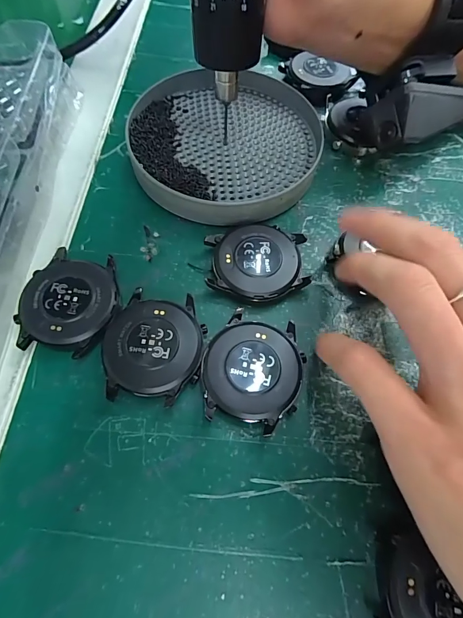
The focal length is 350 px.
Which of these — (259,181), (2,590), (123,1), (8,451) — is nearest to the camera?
(2,590)

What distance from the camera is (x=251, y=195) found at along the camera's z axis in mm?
200

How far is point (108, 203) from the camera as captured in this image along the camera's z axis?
0.665 ft

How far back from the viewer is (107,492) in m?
0.14

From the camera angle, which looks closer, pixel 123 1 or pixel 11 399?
pixel 11 399

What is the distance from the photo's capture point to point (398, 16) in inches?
6.58

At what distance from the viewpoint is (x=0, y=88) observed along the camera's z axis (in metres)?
0.21

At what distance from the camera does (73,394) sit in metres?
0.16

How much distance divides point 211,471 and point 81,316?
9.0 centimetres

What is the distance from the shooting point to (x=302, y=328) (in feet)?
0.57

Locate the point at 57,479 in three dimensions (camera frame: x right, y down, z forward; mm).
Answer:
(-71, 69, 142)

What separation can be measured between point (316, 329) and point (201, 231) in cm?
8.3

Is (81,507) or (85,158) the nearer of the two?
(81,507)

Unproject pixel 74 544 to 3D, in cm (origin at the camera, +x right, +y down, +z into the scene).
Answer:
(-6.0, 8.9, 13.2)

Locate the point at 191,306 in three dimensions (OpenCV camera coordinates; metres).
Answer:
(-0.019, -0.001, 0.168)

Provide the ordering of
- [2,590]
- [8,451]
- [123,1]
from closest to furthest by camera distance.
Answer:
1. [2,590]
2. [8,451]
3. [123,1]

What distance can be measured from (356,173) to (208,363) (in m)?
0.16

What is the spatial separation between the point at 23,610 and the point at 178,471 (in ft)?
0.23

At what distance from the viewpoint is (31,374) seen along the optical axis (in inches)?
6.26

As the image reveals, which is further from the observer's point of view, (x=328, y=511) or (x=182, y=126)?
(x=182, y=126)

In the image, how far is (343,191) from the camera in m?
0.21

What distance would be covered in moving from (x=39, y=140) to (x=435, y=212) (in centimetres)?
23.3

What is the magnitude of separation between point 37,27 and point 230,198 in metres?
0.16
